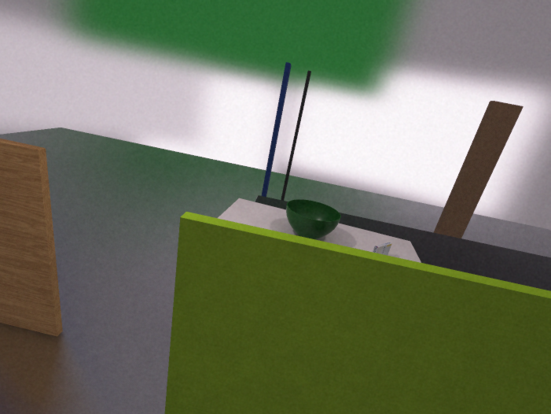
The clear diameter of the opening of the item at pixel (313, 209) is 6 inches.
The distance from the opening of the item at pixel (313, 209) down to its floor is 3 inches.
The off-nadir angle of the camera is 70°.
